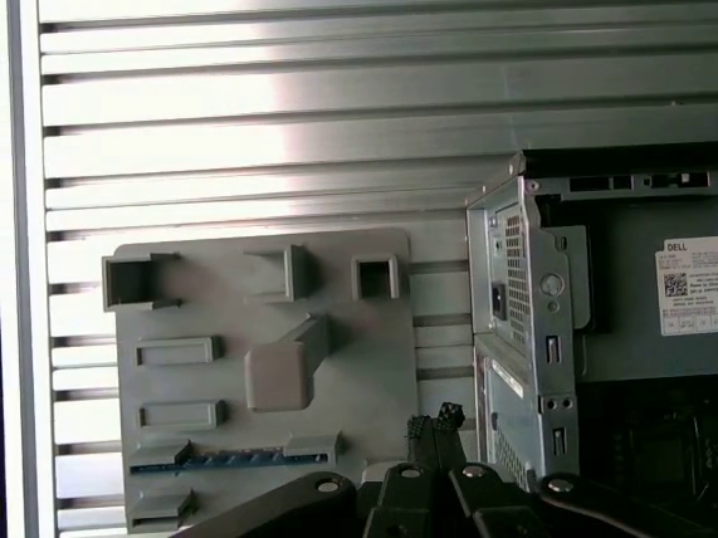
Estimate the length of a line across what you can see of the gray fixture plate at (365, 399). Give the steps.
Physical span: about 21.4 cm
Edges: (121, 387), (413, 369)
Span in pixels = sqrt((413 - 121)^2 + (387 - 369)^2) = 293 px
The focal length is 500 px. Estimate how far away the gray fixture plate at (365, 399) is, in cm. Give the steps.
Distance from the camera = focal length * physical span / span in pixels = 500 * 21.4 / 293 = 36.5 cm
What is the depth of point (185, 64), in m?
0.377
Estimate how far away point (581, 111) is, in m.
0.381
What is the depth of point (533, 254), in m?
0.206
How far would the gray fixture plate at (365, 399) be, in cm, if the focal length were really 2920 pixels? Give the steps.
Distance from the camera = focal length * physical span / span in pixels = 2920 * 21.4 / 293 = 213.3 cm
